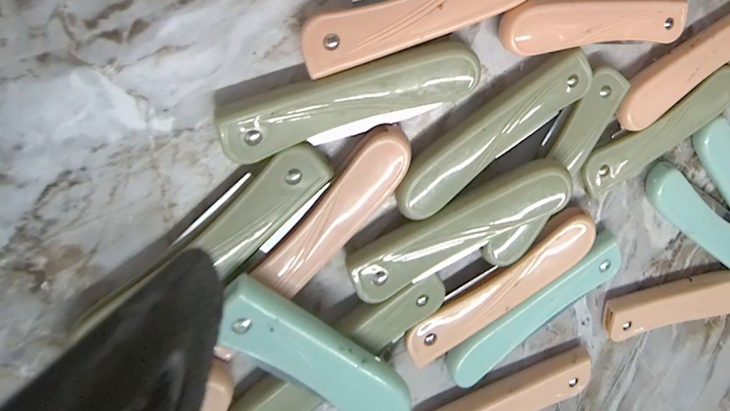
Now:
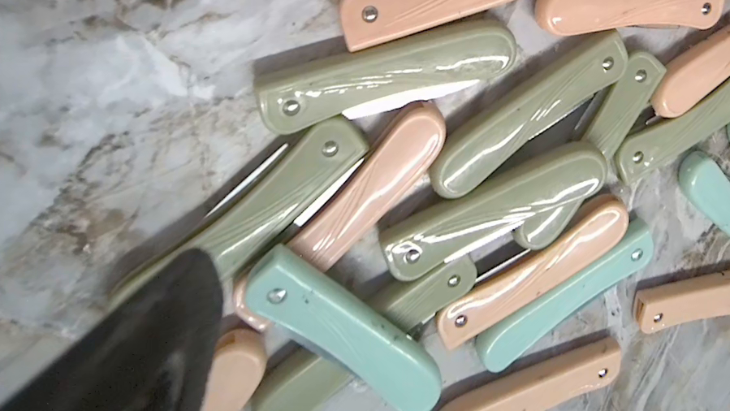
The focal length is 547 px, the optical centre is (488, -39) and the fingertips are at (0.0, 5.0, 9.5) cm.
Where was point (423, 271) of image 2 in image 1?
[391, 293]
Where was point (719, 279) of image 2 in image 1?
[687, 285]
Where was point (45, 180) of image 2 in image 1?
out of view
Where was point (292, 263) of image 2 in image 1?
[256, 292]
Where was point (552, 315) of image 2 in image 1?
[522, 328]
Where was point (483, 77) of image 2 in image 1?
[448, 99]
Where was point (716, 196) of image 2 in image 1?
[682, 205]
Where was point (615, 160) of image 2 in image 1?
[582, 174]
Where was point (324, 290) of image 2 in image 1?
[289, 317]
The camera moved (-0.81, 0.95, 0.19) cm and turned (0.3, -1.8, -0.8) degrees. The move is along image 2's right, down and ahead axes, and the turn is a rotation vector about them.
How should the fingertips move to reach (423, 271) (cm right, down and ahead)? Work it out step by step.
Same point in image 1: (391, 293)
Lens distortion: small, but non-square pixels can throw off triangulation
Estimated depth ≈ 22.2 cm
Right of the camera ≈ -2.6 cm
Down from the camera ≈ 11.7 cm
From the fingertips = (right, down, depth) − fingertips = (-2.6, 11.7, 22.2) − (0.0, 5.0, 9.5) = (-2.6, 6.7, 12.7) cm
Between the fingers? no
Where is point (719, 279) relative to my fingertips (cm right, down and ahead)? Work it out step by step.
Same point in image 1: (687, 285)
Lens distortion: small, but non-square pixels can throw off triangulation
Estimated depth ≈ 29.8 cm
Right of the camera ≈ 12.6 cm
Down from the camera ≈ 16.2 cm
From the fingertips = (right, down, depth) − fingertips = (12.6, 16.2, 29.8) − (0.0, 5.0, 9.5) = (12.6, 11.2, 20.3) cm
Between the fingers? no
